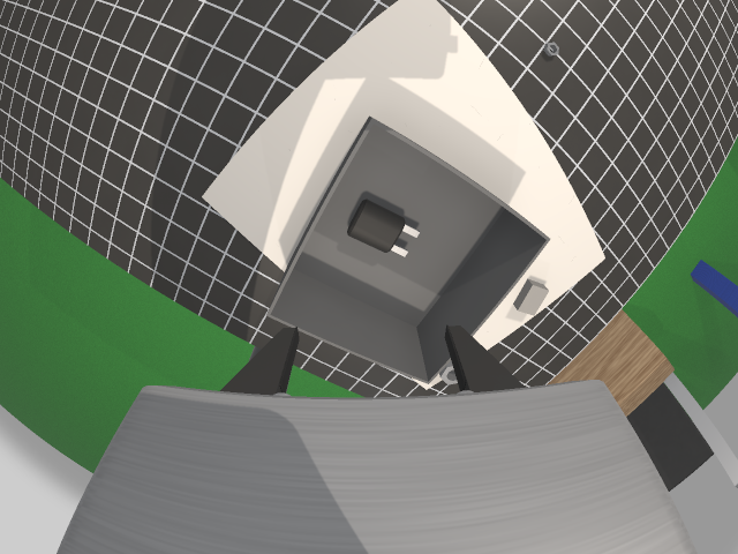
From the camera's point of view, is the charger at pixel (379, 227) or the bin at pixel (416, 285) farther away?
The bin

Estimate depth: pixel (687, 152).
27 centimeters

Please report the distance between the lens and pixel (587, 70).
24 centimeters

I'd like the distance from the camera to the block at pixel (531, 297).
35 centimeters

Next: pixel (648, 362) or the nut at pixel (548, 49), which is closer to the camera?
The nut at pixel (548, 49)

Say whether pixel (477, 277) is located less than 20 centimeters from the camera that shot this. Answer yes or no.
No

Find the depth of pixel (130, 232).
32 centimeters

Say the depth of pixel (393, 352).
31 centimeters

